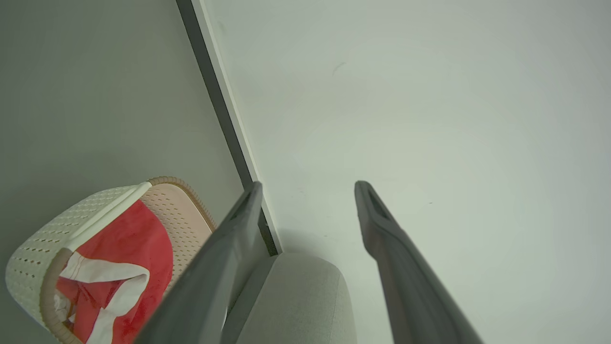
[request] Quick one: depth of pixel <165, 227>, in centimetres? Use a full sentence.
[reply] From the lens, pixel <165, 227> is about 48.6 centimeters away.
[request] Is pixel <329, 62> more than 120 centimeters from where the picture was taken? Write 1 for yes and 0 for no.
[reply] 0
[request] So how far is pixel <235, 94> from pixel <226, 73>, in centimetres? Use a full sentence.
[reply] The 3D distance between pixel <235, 94> and pixel <226, 73> comes to 5.6 centimeters.
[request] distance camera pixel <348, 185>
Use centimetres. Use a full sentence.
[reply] From the lens, pixel <348, 185> is about 74.0 centimeters away.
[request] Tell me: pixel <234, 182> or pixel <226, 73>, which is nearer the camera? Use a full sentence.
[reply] When pixel <234, 182> and pixel <226, 73> are compared by distance to the camera, the closer is pixel <226, 73>.
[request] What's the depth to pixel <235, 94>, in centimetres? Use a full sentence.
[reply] Looking through the camera, pixel <235, 94> is about 63.2 centimeters away.
